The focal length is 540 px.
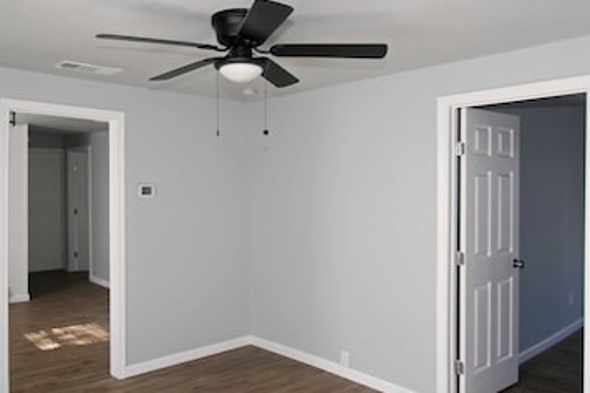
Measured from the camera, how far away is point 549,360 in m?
5.24

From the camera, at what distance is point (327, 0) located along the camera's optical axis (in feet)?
7.95

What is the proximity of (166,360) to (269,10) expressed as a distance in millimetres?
3654

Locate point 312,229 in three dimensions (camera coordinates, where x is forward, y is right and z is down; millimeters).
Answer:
(4818, 138, 286)

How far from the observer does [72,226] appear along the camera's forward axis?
29.8ft

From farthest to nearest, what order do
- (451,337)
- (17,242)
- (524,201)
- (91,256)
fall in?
(91,256) → (17,242) → (524,201) → (451,337)

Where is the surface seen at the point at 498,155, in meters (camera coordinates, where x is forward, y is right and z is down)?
(4.31, 1.54, -0.33)

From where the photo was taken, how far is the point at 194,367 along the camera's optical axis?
15.5 feet

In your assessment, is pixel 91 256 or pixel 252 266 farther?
pixel 91 256

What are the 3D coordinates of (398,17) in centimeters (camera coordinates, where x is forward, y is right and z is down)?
(272, 51, -90)

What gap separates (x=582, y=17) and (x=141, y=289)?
3.66 meters

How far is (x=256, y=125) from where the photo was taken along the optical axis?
5.24 meters

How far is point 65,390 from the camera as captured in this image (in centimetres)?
410

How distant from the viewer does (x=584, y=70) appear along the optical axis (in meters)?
3.22

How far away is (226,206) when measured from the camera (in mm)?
5172

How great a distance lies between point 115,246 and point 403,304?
7.74ft

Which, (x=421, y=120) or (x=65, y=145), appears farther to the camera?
(x=65, y=145)

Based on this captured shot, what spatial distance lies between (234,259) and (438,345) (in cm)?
209

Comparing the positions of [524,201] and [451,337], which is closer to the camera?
[451,337]

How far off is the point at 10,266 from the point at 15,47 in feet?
15.5

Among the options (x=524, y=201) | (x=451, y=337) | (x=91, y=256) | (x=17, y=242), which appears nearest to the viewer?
(x=451, y=337)

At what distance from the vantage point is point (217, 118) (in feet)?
16.5

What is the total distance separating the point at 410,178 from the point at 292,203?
4.10ft
